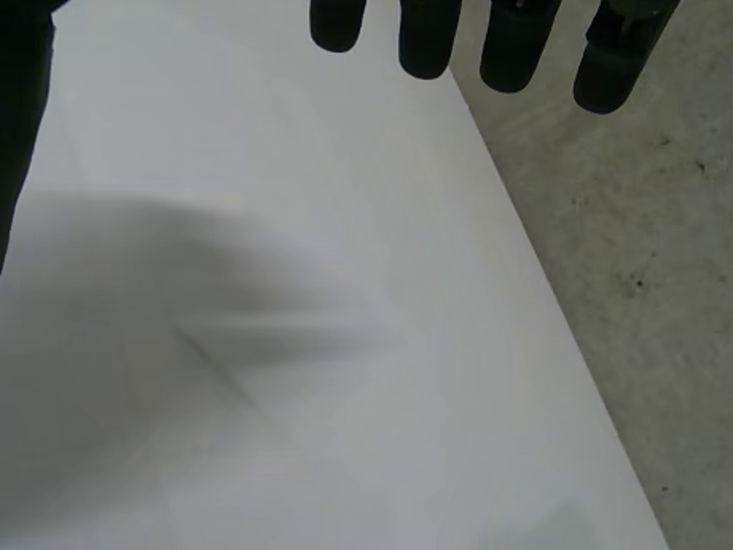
Next: the point at x=389, y=171 or the point at x=233, y=157, which is closer to the camera?
=> the point at x=233, y=157
I want to know how far the point at x=584, y=522 is from the point at x=233, y=157.
=> 351 millimeters
Give me the direct distance from the point at x=437, y=436 to the point at x=153, y=270.
=> 179 millimeters
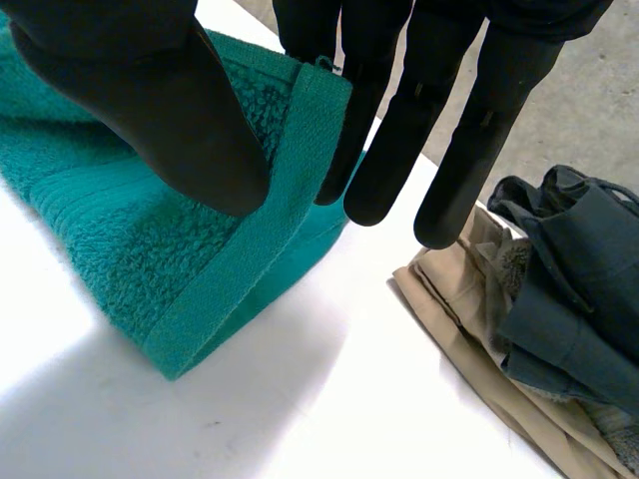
Next: the point at x=101, y=387 or the point at x=482, y=420, which is closer to the camera?
=> the point at x=101, y=387
I want to know how far the point at x=482, y=420 is from the point at x=57, y=295.
=> 257 millimeters
Give me the direct distance from the point at x=564, y=438 to the point at x=542, y=146.
=> 459 millimeters
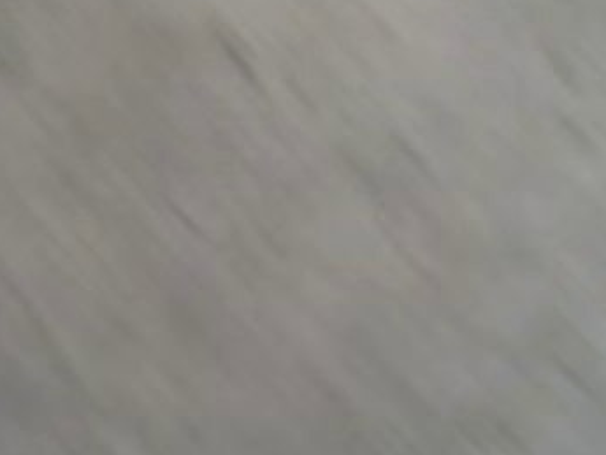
Next: the point at x=25, y=292 or the point at x=375, y=164, which is closer to the camera?
=> the point at x=25, y=292
I want to know how far the point at x=266, y=129 is from the point at x=229, y=318.
=> 166 millimeters
Give me the direct distance from the point at x=512, y=297 to the point at x=25, y=292.
=> 425 millimeters
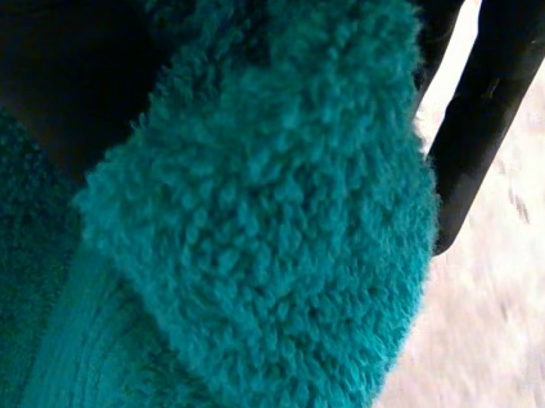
Next: the point at x=463, y=236 or the point at x=426, y=400, which is closer to the camera?
=> the point at x=426, y=400
I want to know how far the point at x=426, y=400 is from the point at x=460, y=404.
=> 39 millimeters
Give me the direct distance from the point at x=514, y=145 to the point at x=543, y=150.
=> 41 millimeters
